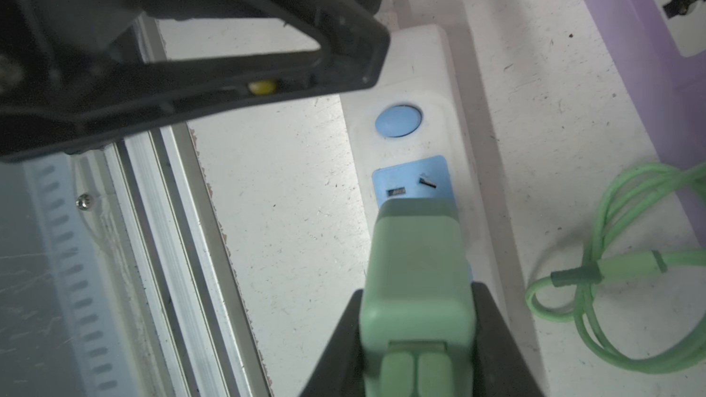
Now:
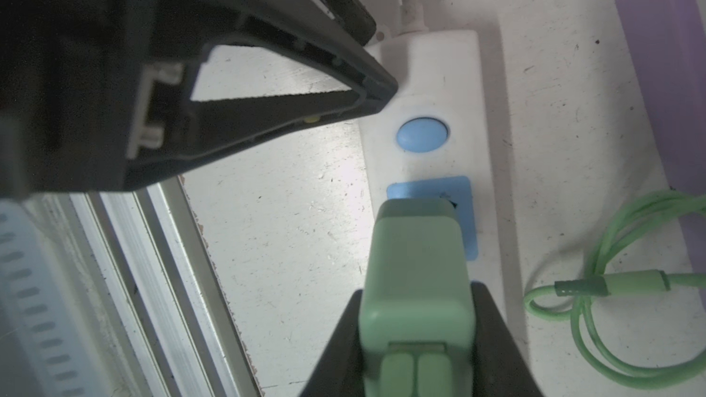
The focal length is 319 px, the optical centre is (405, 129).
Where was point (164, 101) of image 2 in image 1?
moved
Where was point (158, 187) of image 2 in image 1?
[190, 200]
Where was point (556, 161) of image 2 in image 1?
[545, 153]
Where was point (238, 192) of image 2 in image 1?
[256, 202]
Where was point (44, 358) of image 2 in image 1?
[91, 367]
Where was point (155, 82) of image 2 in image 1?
moved
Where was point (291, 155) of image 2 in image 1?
[300, 164]
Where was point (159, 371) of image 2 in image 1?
[186, 381]
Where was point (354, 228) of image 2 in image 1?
[358, 231]
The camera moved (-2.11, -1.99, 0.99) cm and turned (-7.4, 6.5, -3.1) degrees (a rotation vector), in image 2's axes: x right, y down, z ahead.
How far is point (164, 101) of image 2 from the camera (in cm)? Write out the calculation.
In image 1: it moved, so can't triangulate
Depth ≈ 7.0 cm
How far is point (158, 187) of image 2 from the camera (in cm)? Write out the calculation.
In image 1: (190, 200)
Lens distortion: small
With the camera's turn undone = (190, 200) rotated by (7.4, -6.5, 3.1) degrees = (135, 149)
Shift in y = 149 - 187 = -38 px
Pixels from centre = 149 - 129 = 20 px
Depth = (focal length × move down - pixels from centre × move ahead) / shift = (319 × (-1.99) - 20 × 0.99) / (-38) = (-634.81 - 19.8) / (-38) = -654.61 / (-38) = 17.2 cm
